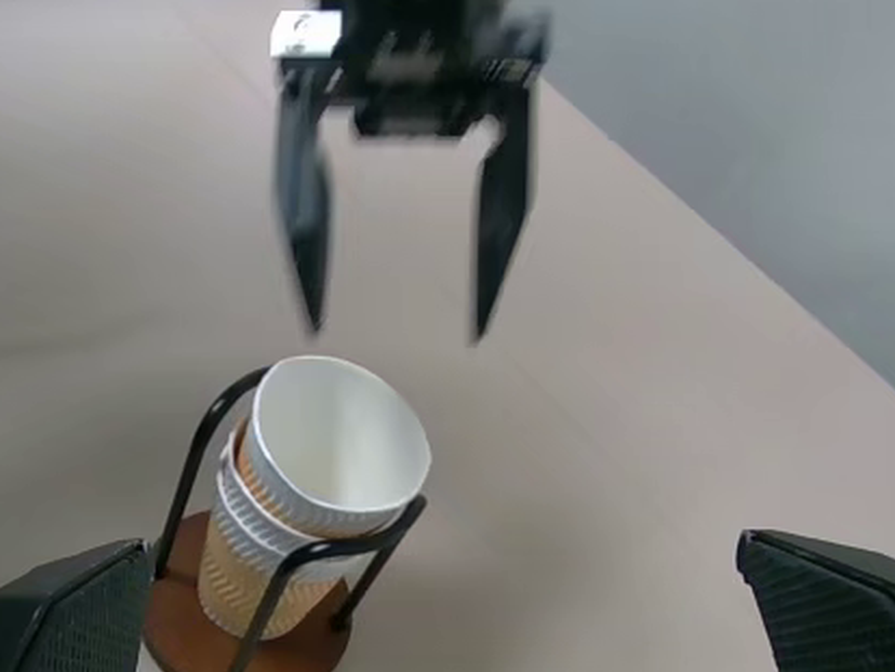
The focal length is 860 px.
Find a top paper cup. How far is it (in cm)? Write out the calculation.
Position in the image: (338, 450)
Endpoints: (247, 446), (426, 446)
Size in the image = 426 - 247 = 179 px
Physical size ~ 6.6 cm
Depth = focal length * physical size / size in the image = 860 * 6.6 / 179 = 31.7 cm
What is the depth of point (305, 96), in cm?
27.5
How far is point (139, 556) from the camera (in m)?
0.101
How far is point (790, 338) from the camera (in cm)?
75.4
